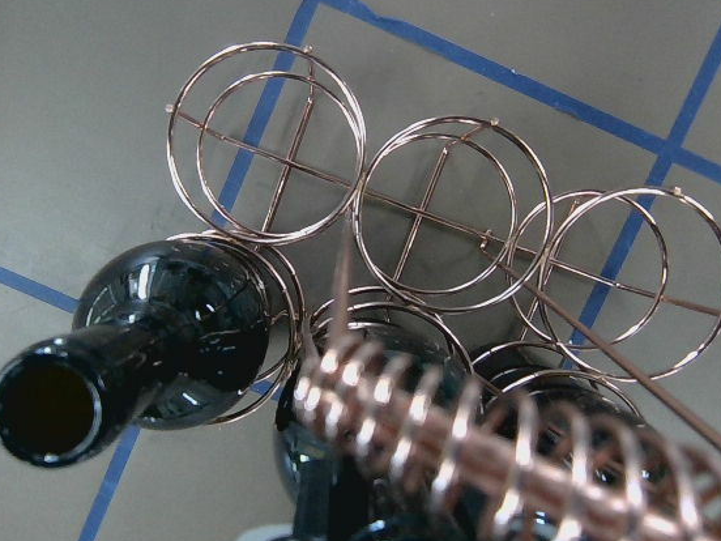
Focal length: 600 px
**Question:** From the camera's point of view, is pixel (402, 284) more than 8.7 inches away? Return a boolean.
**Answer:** true

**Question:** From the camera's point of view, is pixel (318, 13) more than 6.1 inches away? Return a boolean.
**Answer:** true

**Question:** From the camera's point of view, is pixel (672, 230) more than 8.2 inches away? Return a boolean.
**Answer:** true

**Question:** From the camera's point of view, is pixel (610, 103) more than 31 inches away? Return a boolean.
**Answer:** false

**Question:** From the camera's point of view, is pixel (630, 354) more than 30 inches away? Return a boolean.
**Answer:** false

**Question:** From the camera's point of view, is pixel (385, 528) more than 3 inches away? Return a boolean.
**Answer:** true

